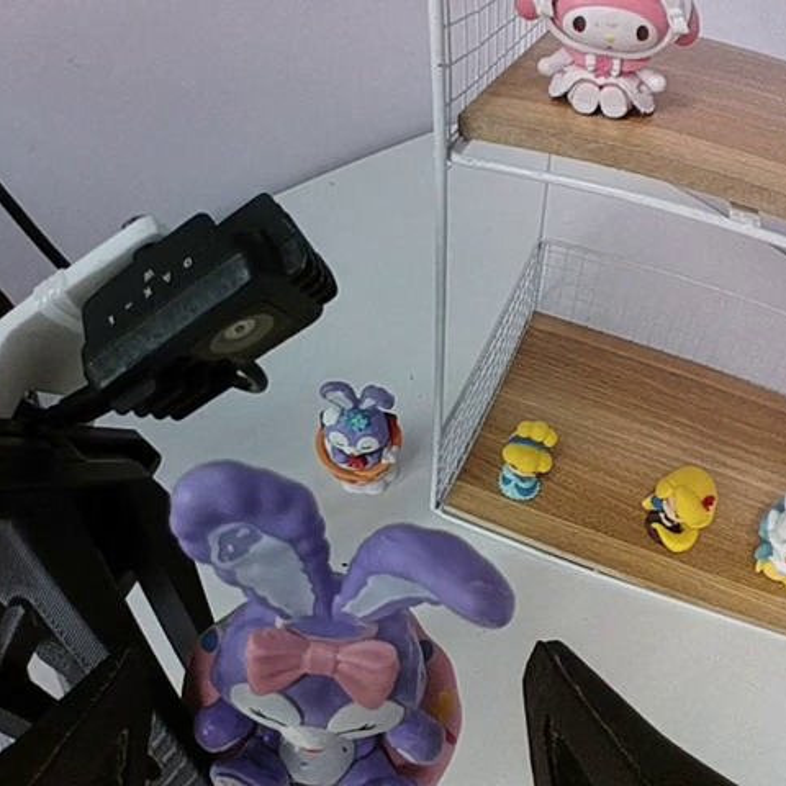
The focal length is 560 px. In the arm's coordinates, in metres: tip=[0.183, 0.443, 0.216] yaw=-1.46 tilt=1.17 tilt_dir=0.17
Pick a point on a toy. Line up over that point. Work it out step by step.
Toy: at (321, 675)
Going straight down, the gripper lands at: (336, 681)
Offset right in the picture ≈ 0.000 m
Offset up in the picture ≈ -0.002 m
Picture right, in the arm's axes = (cos(yaw), sin(yaw)) = (cos(-1.46), sin(-1.46)) = (0.111, -0.994)
Picture up, in the arm's axes = (-sin(yaw), cos(yaw)) = (0.994, 0.111)
Move = offset right × picture right + offset up × picture up = 0.000 × (0.111, -0.994) + (-0.002) × (0.994, 0.111) = (-0.002, 0.000) m
Goal = tip + move = (0.183, 0.443) + (-0.002, 0.000) = (0.181, 0.443) m
Distance to move = √((-0.002)² + 0.000²) = 0.002 m
Already lined up (within 0.02 m)? 0.002 < 0.02, so yes
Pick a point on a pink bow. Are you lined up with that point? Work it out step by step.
Pink bow: at (280, 655)
Going straight down, the gripper lands at: (336, 681)
Offset right in the picture ≈ -0.006 m
Offset up in the picture ≈ 0.001 m
Picture right, in the arm's axes = (cos(yaw), sin(yaw)) = (cos(-1.46), sin(-1.46)) = (0.111, -0.994)
Picture up, in the arm's axes = (-sin(yaw), cos(yaw)) = (0.994, 0.111)
Move = offset right × picture right + offset up × picture up = -0.006 × (0.111, -0.994) + 0.001 × (0.994, 0.111) = (0.000, 0.006) m
Goal = tip + move = (0.183, 0.443) + (0.000, 0.006) = (0.183, 0.449) m
Distance to move = √(0.000² + 0.006²) = 0.006 m
Lined up (within 0.02 m)? 0.006 < 0.02, so yes
